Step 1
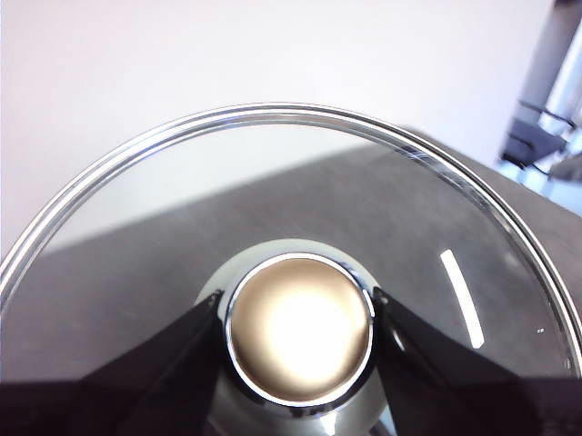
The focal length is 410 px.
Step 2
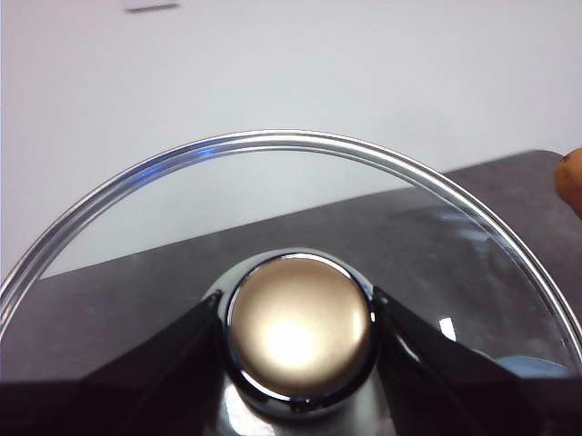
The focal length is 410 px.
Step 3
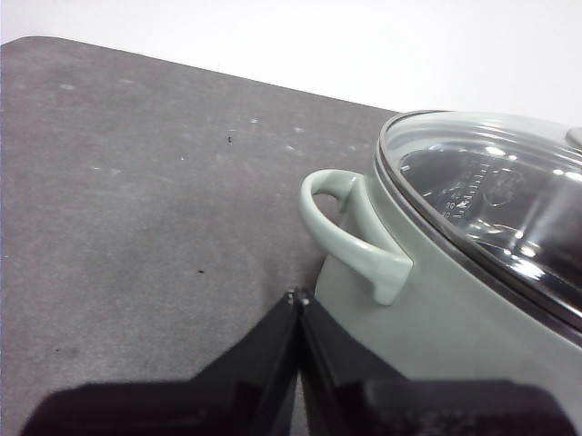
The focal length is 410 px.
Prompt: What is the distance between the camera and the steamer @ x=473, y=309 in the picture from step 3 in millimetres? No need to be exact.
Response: 140 millimetres.

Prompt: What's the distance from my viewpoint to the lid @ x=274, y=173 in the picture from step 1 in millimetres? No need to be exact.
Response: 975 millimetres.

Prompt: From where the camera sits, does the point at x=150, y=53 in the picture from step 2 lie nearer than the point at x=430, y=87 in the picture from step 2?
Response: Yes.

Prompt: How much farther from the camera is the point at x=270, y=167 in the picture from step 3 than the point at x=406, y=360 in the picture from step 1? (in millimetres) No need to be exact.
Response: 378 millimetres.

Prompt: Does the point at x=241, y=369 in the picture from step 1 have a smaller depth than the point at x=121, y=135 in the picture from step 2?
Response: Yes.

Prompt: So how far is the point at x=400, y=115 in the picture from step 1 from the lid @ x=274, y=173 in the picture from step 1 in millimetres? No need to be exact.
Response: 410 millimetres.

